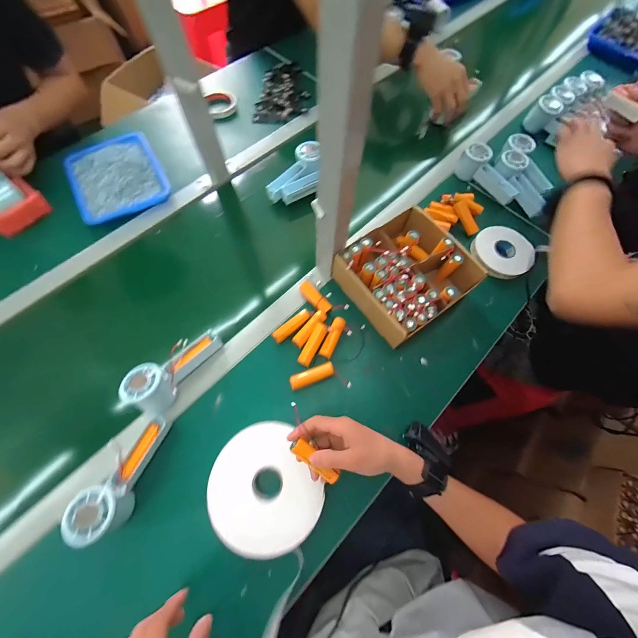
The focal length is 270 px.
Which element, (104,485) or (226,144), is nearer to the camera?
(104,485)

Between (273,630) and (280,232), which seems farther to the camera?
(280,232)

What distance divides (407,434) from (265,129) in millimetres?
754

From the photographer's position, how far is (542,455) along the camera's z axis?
73.6 centimetres

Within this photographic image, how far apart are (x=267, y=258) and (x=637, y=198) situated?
0.976 metres

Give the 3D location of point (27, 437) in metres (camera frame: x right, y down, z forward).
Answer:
(-1.491, 0.604, 1.396)

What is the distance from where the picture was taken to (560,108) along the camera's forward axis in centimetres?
65.0

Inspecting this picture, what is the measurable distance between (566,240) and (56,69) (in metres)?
1.144

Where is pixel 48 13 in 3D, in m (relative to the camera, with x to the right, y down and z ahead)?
(-1.393, -1.574, 1.405)

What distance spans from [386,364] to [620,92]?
26.01 inches

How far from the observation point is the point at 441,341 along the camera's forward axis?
48.4 cm

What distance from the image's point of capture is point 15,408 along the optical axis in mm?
1297

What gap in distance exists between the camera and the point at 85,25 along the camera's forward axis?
1538 millimetres

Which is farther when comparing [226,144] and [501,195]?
[226,144]

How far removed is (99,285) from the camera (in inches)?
33.84

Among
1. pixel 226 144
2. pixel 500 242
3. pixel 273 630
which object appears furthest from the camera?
pixel 226 144

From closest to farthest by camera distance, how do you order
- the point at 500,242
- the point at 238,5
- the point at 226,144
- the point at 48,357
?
the point at 500,242 < the point at 226,144 < the point at 238,5 < the point at 48,357

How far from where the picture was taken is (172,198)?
1.983 ft

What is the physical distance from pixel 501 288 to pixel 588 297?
0.188 m

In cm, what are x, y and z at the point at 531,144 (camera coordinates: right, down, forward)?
(47.2, -38.8, 60.7)

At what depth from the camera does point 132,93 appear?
4.211 feet

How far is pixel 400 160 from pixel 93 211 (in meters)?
0.838

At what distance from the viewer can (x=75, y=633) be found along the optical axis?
362 mm
